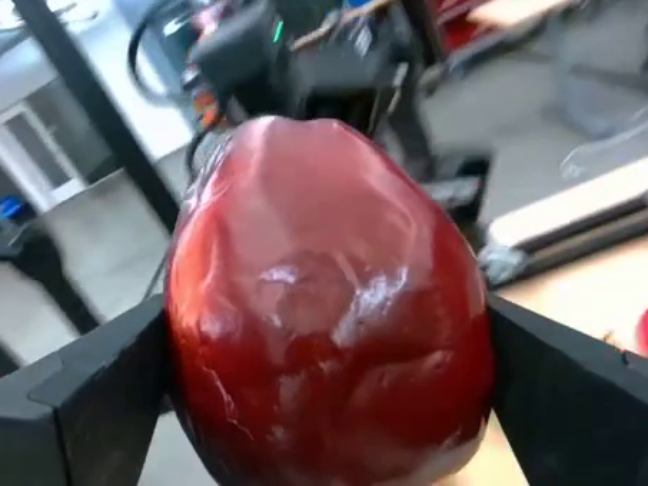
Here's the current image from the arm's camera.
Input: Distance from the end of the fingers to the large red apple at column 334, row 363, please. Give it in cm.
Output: 3.5 cm
